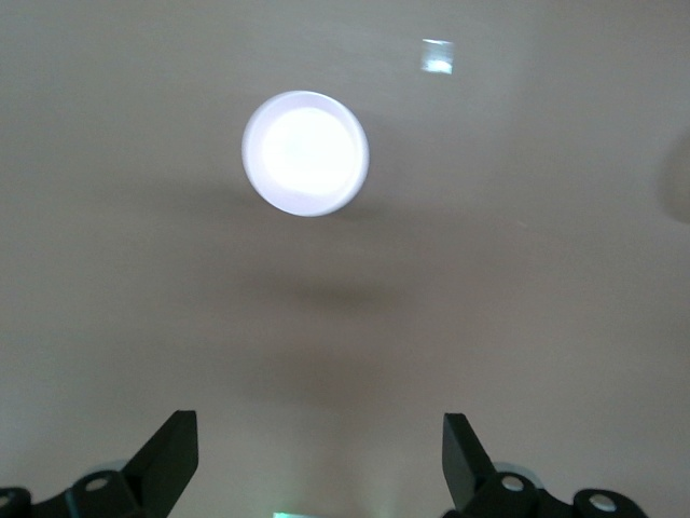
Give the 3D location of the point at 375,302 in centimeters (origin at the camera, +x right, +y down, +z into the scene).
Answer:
(3.4, 4.8, 51.6)

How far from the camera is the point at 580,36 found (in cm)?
42.4

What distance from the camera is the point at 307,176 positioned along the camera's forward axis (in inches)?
18.22

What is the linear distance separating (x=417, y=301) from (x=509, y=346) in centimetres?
13.9

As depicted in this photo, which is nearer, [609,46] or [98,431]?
[609,46]

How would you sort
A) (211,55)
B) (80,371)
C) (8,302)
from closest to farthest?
(211,55), (8,302), (80,371)

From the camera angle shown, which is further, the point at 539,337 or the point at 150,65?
the point at 539,337

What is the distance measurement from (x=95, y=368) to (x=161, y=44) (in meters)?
0.402

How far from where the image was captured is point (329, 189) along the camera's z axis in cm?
46.6

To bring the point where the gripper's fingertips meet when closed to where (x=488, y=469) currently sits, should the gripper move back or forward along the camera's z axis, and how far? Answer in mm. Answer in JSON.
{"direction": "back", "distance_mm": 50}

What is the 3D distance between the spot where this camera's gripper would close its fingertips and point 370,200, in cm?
34.1

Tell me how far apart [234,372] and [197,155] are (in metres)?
0.276

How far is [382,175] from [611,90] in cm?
26.0

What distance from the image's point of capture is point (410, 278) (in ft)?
1.664

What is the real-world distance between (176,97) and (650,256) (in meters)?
0.577

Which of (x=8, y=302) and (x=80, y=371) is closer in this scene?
(x=8, y=302)

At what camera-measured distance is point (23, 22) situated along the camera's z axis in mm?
411

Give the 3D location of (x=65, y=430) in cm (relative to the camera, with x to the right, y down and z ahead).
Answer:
(-38.9, 22.9, 56.9)

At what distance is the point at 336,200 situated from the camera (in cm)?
45.4

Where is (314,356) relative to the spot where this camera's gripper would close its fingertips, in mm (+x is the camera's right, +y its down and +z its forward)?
(-34, 58, 375)

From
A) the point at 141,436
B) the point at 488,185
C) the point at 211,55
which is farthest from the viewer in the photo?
the point at 141,436

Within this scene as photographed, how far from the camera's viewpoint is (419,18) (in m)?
0.417

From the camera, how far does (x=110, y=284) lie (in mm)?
502

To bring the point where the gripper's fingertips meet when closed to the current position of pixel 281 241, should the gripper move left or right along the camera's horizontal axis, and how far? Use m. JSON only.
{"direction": "left", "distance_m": 0.067}

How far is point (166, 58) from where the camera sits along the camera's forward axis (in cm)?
42.4

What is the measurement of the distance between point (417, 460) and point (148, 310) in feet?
1.383

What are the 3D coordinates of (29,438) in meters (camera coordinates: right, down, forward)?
(-0.440, 0.242, 0.573)
